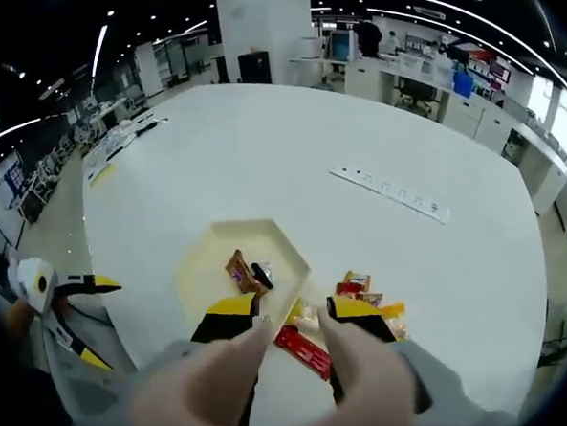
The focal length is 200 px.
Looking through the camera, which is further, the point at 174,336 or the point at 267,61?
the point at 267,61

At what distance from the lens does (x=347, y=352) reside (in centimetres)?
6.2

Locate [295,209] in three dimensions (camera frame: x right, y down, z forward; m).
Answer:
(0.024, -0.007, 0.388)

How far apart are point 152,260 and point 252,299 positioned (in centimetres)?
34.5

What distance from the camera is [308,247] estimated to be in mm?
332

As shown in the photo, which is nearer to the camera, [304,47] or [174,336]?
[174,336]

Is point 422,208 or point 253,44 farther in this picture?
point 253,44

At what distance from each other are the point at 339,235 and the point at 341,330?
0.275m

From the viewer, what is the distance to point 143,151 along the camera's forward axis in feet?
2.199

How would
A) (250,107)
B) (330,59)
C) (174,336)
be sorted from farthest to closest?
(330,59) → (250,107) → (174,336)

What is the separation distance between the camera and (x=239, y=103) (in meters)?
0.847

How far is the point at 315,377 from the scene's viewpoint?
0.198m

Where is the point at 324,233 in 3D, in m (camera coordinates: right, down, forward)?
(0.071, 0.035, 0.346)

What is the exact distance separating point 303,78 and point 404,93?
4.937 feet

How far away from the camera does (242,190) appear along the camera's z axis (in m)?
0.440

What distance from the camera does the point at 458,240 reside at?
290 mm

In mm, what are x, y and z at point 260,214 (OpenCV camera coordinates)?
(-44, 4, 389)

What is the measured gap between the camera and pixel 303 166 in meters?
0.474

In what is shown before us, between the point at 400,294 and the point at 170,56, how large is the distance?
668.3 centimetres

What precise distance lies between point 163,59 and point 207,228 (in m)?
6.391

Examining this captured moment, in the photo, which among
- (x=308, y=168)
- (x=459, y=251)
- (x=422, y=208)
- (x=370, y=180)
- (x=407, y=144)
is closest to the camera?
(x=459, y=251)

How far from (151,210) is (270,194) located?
0.305m

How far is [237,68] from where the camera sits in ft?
7.798
